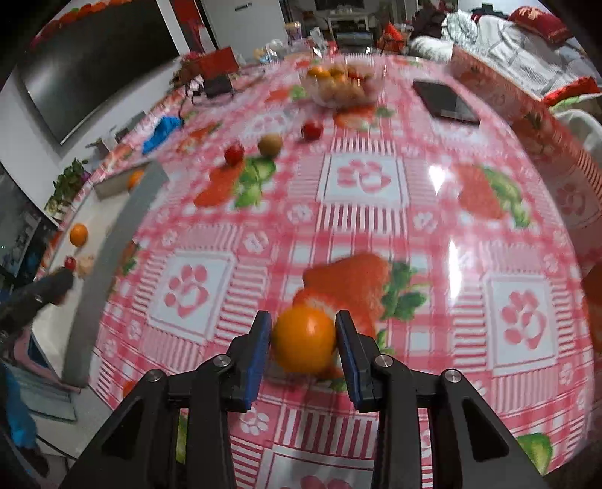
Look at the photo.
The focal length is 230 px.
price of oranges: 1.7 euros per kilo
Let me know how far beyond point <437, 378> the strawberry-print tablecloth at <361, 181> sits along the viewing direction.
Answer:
11.8cm.
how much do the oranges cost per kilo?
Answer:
the oranges cost 1.7 euros per kilo.
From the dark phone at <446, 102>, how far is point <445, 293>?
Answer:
29.2cm.
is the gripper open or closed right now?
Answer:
partly open, around an orange fruit
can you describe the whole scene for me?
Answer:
a black gripper is reaching over a table covered with a shiny pink and white checked cloth printed with strawberries, with an orange fruit between its fingers. further back there are a few small round fruits, a clear bowl of fruit and a dark phone, and a white tray with more fruit sits on the left. the room behind looks lived-in, with a big dark screen on the left and piled-up fabric on the right.
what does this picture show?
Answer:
it shows a black two-fingered gripper at an orange fruit on a table with a pink and white checked cover, with more fruit and a phone further back.
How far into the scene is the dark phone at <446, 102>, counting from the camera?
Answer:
23.2cm.
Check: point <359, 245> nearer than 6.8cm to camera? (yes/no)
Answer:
No.
